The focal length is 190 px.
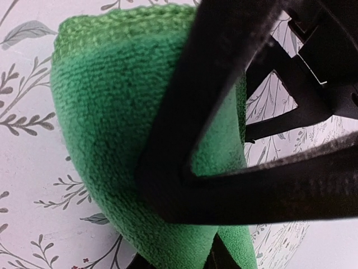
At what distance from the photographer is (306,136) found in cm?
23.4

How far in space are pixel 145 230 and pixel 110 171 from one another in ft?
0.068

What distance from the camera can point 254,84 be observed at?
0.373 feet

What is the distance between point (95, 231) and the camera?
95 mm

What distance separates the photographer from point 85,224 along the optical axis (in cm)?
9.1

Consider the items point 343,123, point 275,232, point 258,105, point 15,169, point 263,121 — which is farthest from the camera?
point 343,123

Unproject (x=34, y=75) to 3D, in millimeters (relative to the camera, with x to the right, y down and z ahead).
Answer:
(-66, -26, 67)

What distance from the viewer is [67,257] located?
86 mm

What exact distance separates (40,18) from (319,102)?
163 millimetres

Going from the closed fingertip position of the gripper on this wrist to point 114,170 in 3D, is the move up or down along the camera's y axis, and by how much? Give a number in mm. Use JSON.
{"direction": "up", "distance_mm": 42}

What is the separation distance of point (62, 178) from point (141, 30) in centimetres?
7.9

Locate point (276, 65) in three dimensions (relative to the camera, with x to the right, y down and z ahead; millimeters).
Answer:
(62, -43, 106)

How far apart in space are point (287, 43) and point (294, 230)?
34.2cm

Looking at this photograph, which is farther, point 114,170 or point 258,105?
point 258,105

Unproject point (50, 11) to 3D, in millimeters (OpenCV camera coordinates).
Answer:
(-61, -58, 63)

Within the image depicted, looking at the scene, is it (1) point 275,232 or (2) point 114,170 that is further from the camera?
(1) point 275,232

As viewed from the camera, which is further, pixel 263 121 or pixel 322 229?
pixel 322 229

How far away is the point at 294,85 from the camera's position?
0.340ft

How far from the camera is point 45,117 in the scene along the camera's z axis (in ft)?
0.240

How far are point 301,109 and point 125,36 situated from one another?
0.111m

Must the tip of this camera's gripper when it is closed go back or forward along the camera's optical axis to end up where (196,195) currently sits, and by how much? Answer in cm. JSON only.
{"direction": "back", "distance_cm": 5.4}

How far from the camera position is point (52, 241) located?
0.263 ft

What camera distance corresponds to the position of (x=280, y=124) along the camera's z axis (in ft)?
0.366

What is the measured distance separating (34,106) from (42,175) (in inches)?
1.32

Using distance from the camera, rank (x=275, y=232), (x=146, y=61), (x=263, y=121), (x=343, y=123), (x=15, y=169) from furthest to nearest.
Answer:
(x=343, y=123)
(x=275, y=232)
(x=263, y=121)
(x=15, y=169)
(x=146, y=61)

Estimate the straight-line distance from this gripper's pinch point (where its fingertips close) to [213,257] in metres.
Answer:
0.036

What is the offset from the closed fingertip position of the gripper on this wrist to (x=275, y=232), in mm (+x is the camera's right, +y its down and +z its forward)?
(146, 100, 148)
